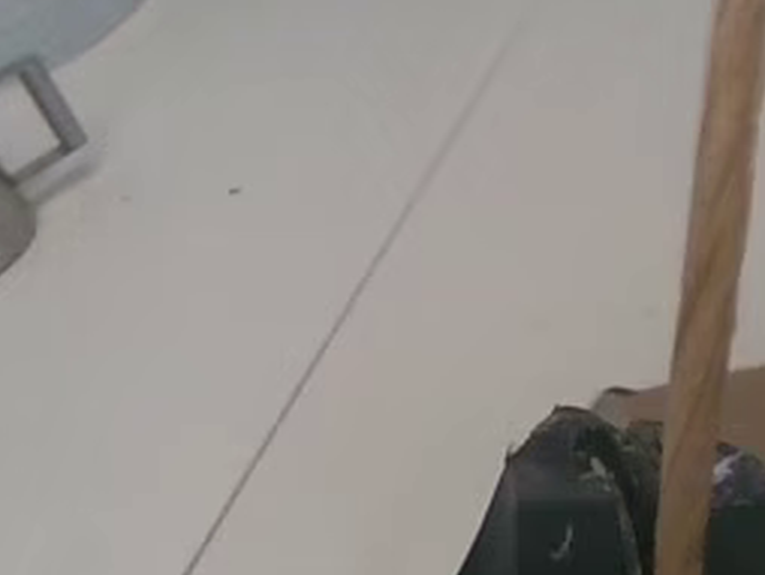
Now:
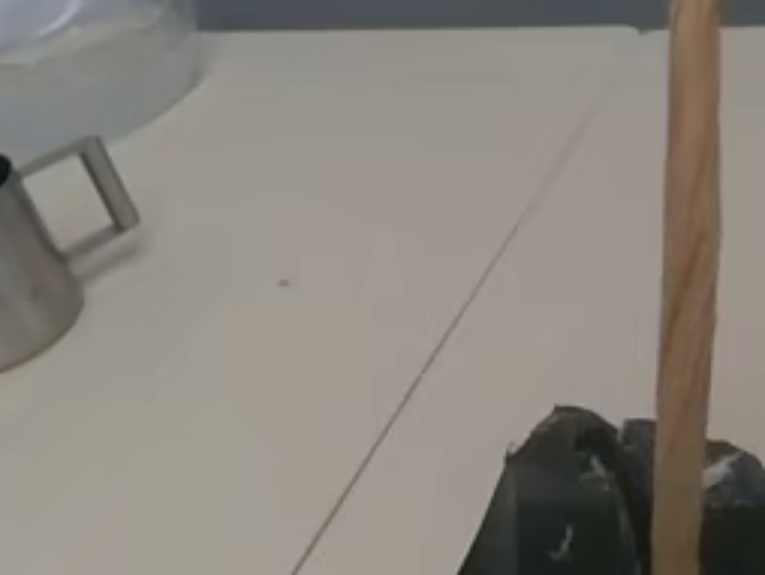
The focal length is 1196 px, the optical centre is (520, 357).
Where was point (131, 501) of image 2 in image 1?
[86, 413]
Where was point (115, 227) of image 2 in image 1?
[63, 148]
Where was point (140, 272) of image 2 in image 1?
[90, 192]
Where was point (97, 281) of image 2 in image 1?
[49, 203]
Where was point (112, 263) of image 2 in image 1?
[63, 184]
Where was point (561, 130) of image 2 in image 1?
[502, 28]
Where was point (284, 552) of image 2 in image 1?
[236, 451]
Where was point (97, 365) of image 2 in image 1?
[50, 285]
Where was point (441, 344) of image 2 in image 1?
[385, 244]
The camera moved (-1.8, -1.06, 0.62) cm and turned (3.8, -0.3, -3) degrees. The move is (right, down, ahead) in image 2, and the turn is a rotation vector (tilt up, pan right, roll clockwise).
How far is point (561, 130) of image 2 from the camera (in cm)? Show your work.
Match in image 1: (502, 28)
Lens distortion: small
With the camera's turn undone = (502, 28) rotated by (-3.8, 0.3, 3) degrees = (523, 112)
Shift in x = 523 - 561 = -38 px
Pixels from centre = 523 - 520 = 3 px
Depth = (focal length · move right - pixels from centre · move ahead) / shift = (1196 · (-1.8) - 3 · 0.62) / (-38) = (-2152.8 - 1.86) / (-38) = -2154.66 / (-38) = 56.7 cm
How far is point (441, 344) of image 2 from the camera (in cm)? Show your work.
Match in image 1: (385, 244)
Lens distortion: small
With the camera's turn undone = (385, 244) rotated by (-3.8, 0.3, 3) degrees = (396, 317)
Shift in x = 396 - 441 = -45 px
Pixels from centre = 396 - 520 = -124 px
Depth = (focal length · move right - pixels from centre · move ahead) / shift = (1196 · (-1.8) - (-124) · 0.62) / (-45) = (-2152.8 - (-76.88)) / (-45) = -2075.92 / (-45) = 46.1 cm
